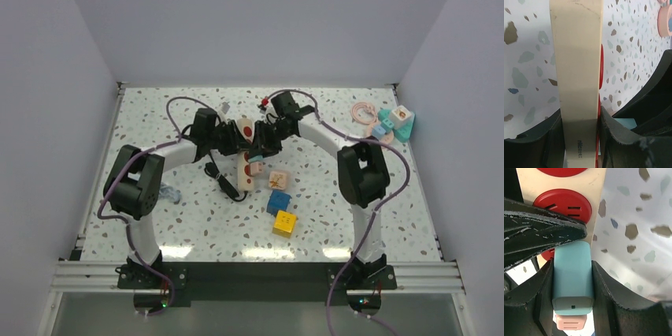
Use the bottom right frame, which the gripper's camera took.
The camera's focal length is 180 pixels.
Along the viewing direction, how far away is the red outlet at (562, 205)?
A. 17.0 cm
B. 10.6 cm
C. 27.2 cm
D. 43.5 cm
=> B
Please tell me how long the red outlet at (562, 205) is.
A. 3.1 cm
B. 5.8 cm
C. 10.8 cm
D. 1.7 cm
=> A
